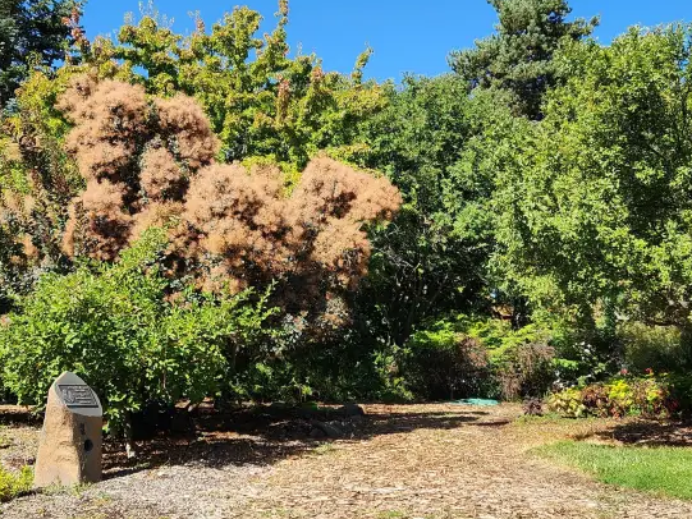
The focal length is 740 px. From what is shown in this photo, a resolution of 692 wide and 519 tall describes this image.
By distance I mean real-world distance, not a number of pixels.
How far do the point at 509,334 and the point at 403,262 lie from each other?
143 inches

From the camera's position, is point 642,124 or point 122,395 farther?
point 642,124

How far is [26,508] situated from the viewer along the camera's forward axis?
6.69 m

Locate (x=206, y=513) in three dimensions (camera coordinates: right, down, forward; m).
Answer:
(-1.27, 2.31, 6.67)

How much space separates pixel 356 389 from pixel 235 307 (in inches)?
346

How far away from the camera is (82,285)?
28.8ft

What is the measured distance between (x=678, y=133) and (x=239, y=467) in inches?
309

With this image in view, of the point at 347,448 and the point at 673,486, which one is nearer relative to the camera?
the point at 673,486

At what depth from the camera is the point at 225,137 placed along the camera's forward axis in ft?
53.3

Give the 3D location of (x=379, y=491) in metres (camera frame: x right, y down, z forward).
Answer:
(0.34, 2.39, 7.67)

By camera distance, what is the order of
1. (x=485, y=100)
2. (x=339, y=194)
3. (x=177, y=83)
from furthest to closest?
(x=485, y=100), (x=177, y=83), (x=339, y=194)

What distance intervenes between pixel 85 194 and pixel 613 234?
7.80m

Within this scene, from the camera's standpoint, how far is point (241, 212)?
1129 cm

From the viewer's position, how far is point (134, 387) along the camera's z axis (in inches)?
369

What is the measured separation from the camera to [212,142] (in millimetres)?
12573

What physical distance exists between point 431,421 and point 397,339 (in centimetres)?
783

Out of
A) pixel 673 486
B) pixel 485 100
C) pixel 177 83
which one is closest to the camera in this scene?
pixel 673 486

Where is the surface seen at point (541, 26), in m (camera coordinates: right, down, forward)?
(9.35, -11.20, 36.34)

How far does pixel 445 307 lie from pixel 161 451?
14192mm

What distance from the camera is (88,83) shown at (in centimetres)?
1267

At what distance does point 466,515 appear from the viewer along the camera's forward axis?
6.60 m

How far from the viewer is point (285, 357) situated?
45.1 feet

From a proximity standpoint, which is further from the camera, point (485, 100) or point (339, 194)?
point (485, 100)
